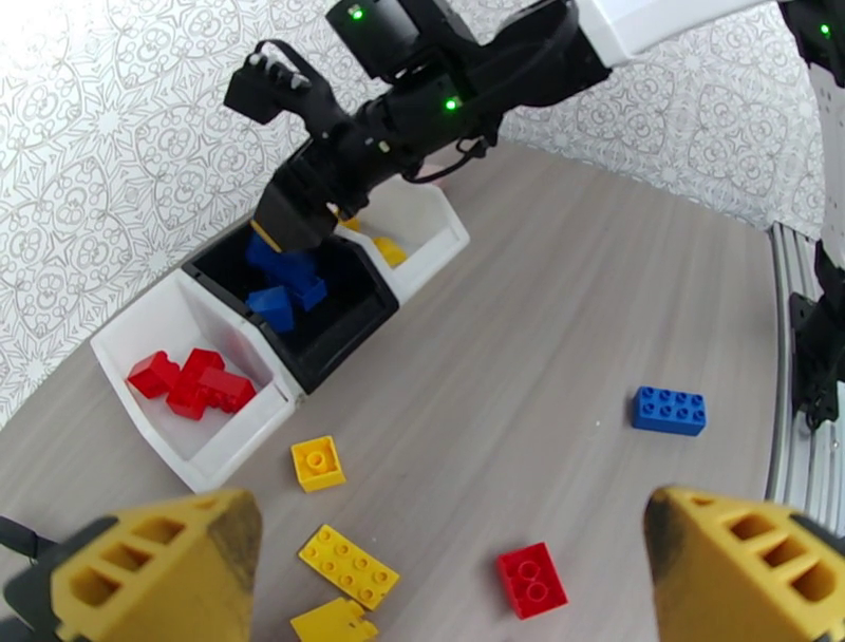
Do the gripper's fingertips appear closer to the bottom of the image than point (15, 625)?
Nope.
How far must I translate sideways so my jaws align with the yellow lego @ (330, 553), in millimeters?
Looks like 79mm left.
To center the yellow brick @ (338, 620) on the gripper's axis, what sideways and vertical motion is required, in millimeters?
The gripper should go 65mm left and 172mm down.
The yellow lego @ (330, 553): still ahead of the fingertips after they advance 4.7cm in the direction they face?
Yep.
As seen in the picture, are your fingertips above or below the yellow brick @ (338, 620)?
The fingertips appear above the yellow brick @ (338, 620) in the picture.
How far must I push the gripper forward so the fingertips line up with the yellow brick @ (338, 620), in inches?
1.4in more.
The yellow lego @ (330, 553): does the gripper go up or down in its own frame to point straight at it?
The gripper should go down.
